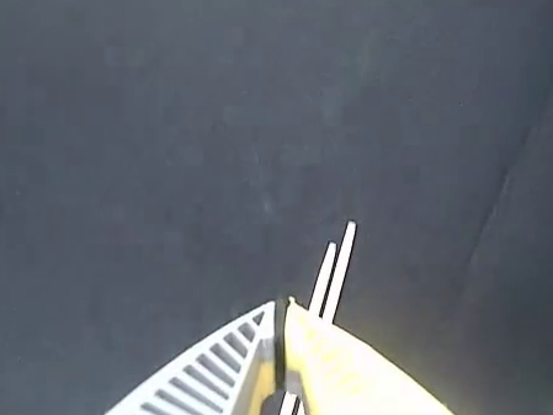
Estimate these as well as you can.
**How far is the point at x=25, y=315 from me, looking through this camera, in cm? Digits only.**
30.3

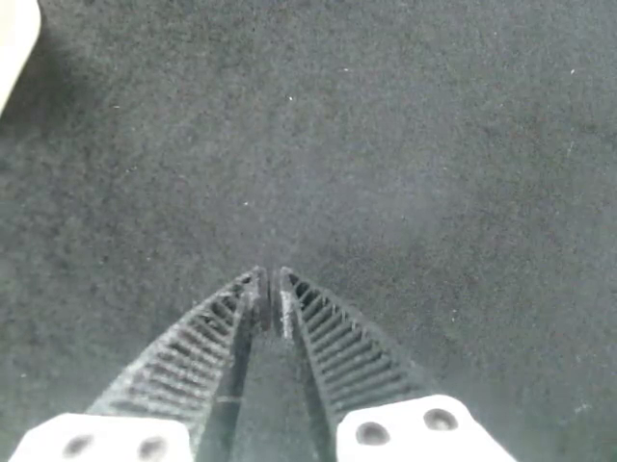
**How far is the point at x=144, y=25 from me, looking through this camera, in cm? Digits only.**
15.3

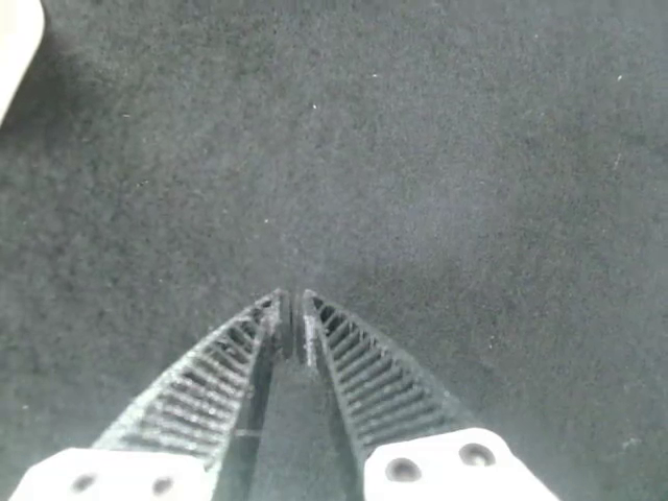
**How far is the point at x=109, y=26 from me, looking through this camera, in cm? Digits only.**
15.1

